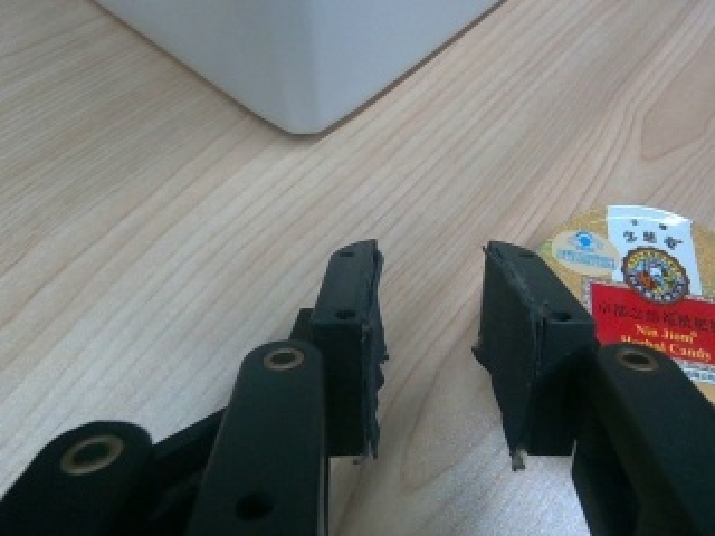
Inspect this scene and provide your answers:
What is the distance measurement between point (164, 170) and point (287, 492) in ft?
0.48

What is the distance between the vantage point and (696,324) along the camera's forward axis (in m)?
0.12

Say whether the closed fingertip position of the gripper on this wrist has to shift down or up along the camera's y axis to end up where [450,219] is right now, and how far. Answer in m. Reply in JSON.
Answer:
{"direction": "up", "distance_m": 0.023}

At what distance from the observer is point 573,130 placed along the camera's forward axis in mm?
182

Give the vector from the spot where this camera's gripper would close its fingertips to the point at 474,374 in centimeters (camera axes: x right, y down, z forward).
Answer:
(1.7, 2.4, 2.5)

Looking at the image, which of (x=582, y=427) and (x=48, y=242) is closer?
(x=582, y=427)

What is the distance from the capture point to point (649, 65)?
20.1 centimetres

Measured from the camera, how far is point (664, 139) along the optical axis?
18.0 cm

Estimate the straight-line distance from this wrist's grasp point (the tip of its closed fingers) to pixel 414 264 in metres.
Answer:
0.04

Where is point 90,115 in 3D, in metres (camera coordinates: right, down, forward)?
(-0.099, -0.057, 0.184)

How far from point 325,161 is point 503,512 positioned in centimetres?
12.4

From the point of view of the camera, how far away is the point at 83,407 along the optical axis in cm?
13.2

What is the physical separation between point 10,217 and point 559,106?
0.20 meters

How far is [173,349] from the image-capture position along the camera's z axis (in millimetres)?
140

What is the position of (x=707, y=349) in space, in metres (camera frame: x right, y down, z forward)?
(0.087, 0.020, 0.115)

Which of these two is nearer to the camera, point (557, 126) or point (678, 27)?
point (557, 126)

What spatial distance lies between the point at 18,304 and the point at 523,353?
144 mm

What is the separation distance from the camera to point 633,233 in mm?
131

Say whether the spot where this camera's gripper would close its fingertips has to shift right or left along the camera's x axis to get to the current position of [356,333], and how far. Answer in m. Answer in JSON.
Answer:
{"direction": "left", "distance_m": 0.017}

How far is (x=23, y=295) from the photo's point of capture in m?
0.15

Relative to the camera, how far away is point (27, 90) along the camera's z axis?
190 mm

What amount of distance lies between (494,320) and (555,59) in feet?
0.51

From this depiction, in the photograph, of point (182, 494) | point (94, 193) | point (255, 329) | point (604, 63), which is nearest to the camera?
point (182, 494)

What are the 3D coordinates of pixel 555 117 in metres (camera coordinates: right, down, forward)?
(0.078, -0.059, 0.185)

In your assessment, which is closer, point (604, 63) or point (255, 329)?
point (255, 329)

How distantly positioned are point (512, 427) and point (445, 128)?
126 mm

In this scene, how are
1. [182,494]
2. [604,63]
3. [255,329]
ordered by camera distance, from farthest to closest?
1. [604,63]
2. [255,329]
3. [182,494]
